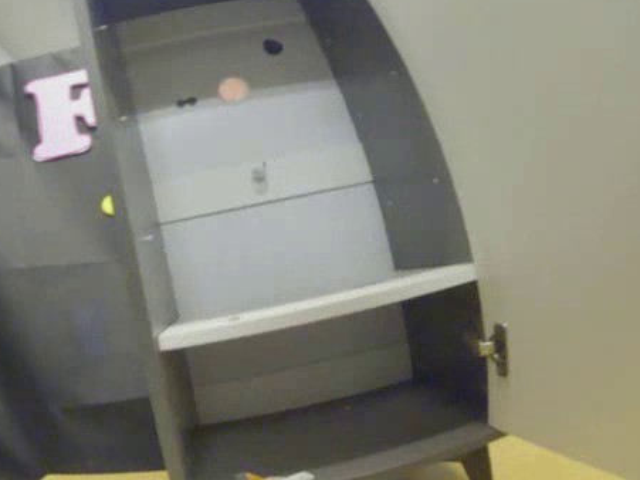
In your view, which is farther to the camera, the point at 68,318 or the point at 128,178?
the point at 68,318

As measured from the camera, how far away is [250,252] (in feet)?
2.478

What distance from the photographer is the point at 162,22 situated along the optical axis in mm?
758

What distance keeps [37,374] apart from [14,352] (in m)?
0.088

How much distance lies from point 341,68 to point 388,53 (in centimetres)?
20.0

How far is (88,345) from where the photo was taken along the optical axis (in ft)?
3.171

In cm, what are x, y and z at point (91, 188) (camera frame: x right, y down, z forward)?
(-59.5, -16.3, 108.1)

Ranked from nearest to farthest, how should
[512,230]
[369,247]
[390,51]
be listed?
[512,230] → [390,51] → [369,247]

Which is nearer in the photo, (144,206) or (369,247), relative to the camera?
(144,206)

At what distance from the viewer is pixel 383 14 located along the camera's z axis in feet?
1.828

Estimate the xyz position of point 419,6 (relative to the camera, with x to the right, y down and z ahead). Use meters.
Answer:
(0.150, -0.302, 0.474)

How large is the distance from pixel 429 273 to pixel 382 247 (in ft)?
0.884

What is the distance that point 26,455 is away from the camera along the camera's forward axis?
87.8 cm

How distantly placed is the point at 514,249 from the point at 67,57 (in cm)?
141.7

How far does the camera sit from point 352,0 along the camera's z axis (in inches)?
24.57

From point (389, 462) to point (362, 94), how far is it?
0.605 meters

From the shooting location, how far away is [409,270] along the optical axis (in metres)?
0.722

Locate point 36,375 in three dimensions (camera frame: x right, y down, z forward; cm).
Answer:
(-67.7, 39.7, 91.8)

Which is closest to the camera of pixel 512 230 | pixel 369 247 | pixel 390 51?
pixel 512 230

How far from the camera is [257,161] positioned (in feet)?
2.544

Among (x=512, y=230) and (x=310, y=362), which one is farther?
(x=310, y=362)

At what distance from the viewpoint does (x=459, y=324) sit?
59.0 cm

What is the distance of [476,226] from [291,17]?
61.1 cm
